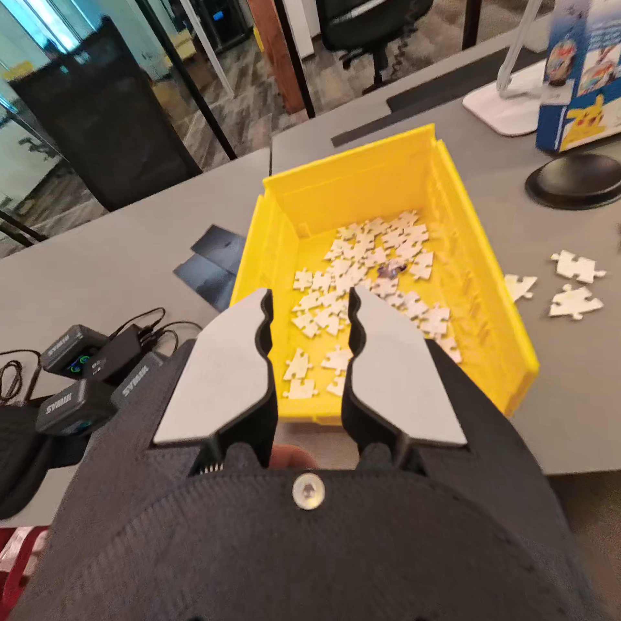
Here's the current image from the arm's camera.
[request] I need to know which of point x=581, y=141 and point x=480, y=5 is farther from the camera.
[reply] point x=480, y=5
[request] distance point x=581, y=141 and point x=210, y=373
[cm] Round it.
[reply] 48
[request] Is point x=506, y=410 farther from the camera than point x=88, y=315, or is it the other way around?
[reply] point x=88, y=315
